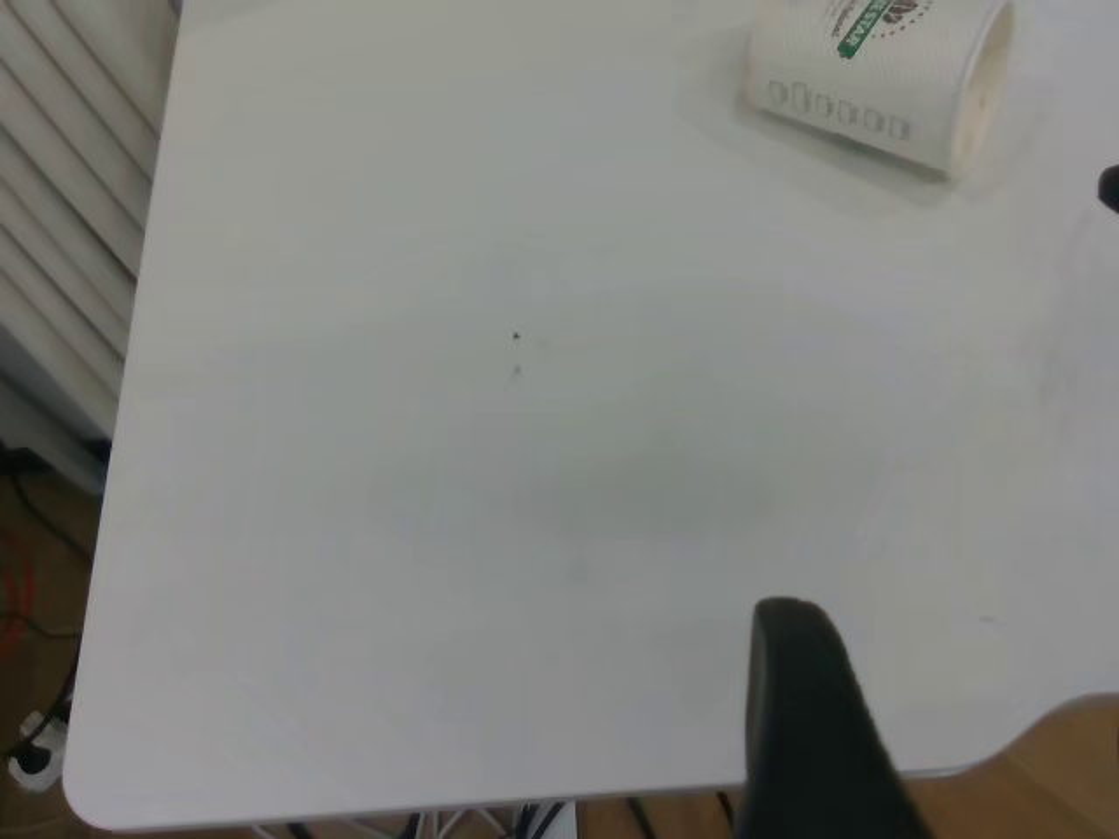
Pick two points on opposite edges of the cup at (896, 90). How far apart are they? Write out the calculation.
Real size ≈ 13.4 cm
Opposite edges: (745, 90), (997, 90)
Size in the image = 997 − 745 = 252 px
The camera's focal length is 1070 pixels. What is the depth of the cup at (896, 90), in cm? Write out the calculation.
Depth = focal length × real size / size in the image = 1070 × 13.4 / 252 = 56.9 cm
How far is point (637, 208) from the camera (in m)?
0.58
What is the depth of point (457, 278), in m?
0.58
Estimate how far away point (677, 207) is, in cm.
58.2
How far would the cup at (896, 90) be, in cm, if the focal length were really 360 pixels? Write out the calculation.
Depth = focal length × real size / size in the image = 360 × 13.4 / 252 = 19.1 cm
